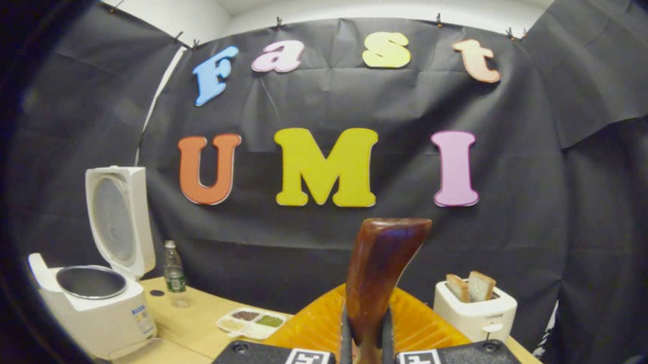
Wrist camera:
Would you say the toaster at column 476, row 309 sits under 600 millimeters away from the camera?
yes
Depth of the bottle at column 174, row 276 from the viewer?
~534 millimeters
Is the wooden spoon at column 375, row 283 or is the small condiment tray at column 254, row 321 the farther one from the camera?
the small condiment tray
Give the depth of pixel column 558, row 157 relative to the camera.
~604 millimeters
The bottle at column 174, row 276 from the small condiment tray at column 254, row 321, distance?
~266 millimeters
